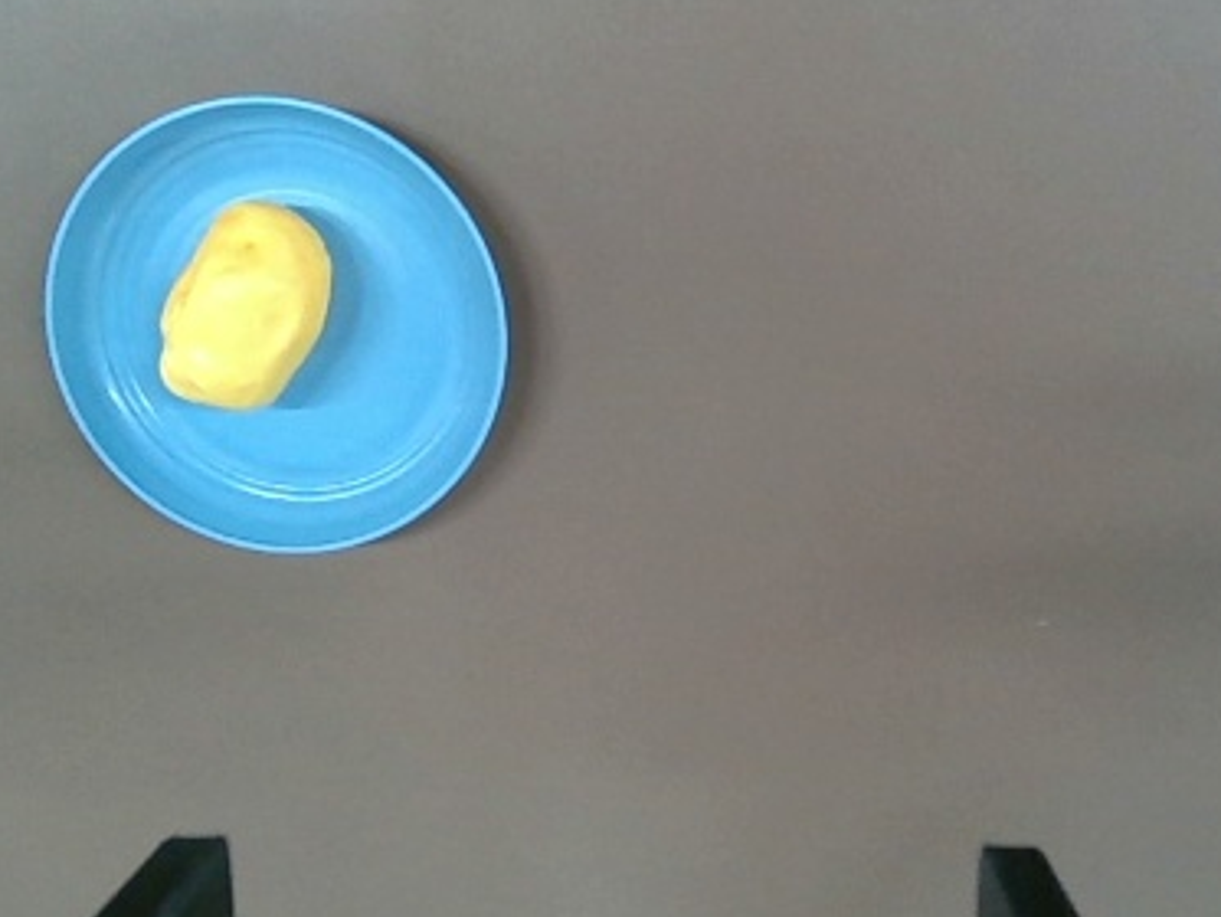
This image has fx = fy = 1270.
I need the width of the potato. Answer: I'd say 5.8 centimeters.
